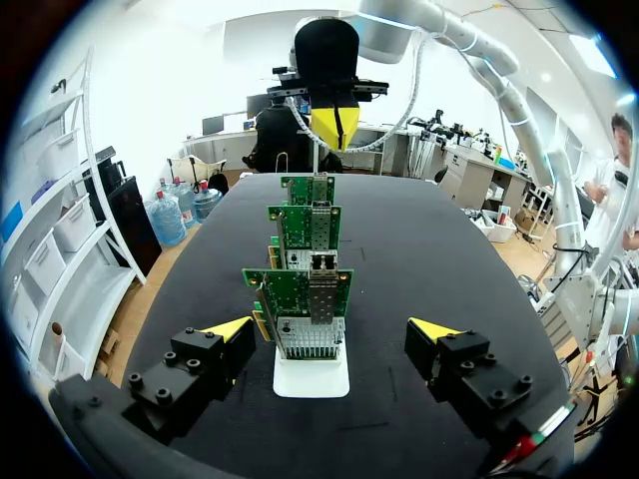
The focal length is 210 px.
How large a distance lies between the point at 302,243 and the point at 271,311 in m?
0.082

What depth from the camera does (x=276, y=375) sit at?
18.9cm

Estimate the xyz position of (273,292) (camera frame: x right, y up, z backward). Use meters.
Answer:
(-0.037, -0.032, -0.130)

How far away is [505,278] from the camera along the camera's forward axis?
12.48 inches

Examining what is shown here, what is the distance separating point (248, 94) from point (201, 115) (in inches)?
29.22

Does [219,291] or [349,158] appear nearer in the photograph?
[219,291]

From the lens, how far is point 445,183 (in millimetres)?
1843

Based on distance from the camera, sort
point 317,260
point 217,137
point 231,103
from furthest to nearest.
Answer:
point 231,103 > point 217,137 > point 317,260

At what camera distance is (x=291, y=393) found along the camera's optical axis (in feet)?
0.573

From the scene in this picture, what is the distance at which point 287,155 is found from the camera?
5.708 feet

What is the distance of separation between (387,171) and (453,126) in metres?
1.333

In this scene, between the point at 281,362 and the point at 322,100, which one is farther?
the point at 281,362

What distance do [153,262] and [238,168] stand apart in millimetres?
2138

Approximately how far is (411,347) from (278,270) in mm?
87

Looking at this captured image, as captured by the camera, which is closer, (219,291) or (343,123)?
(343,123)

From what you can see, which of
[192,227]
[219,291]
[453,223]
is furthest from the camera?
[192,227]

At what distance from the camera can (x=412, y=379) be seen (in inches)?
7.48

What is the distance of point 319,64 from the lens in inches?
6.70

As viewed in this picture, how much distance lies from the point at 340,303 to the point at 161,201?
6.084 feet

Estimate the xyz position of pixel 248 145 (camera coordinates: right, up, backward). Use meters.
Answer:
(-1.204, 1.466, -2.704)

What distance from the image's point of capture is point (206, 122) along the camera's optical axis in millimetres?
1932

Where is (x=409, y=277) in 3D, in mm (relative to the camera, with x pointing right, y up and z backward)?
(131, -55, -321)

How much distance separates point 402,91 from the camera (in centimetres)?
222.9
